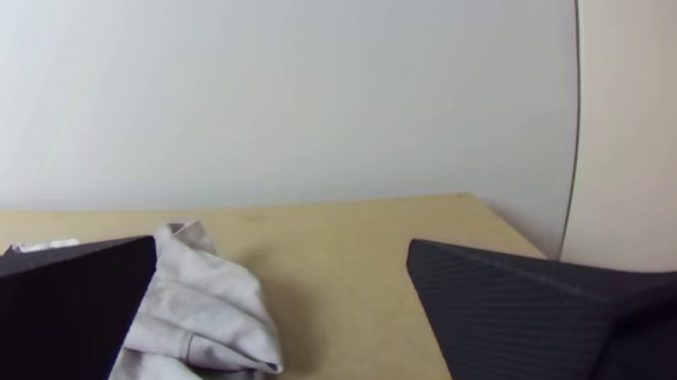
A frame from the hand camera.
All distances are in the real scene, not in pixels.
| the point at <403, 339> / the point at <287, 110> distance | 0.38 meters |
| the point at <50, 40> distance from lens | 0.48 meters |
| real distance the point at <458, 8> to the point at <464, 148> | 0.22 meters |
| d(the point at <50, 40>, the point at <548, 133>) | 0.85 meters |
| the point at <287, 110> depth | 0.57 meters |
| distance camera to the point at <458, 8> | 0.56 meters |
